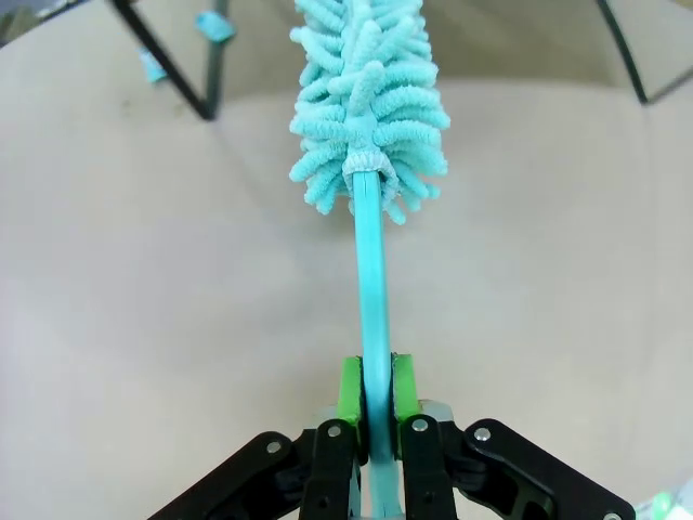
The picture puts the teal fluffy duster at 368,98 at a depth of 5.2 inches.
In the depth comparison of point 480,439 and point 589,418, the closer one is point 480,439.
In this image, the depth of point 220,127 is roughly 11.3 inches.
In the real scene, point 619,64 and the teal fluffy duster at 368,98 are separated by 13.5 inches, point to point.
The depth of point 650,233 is 11.0 inches.
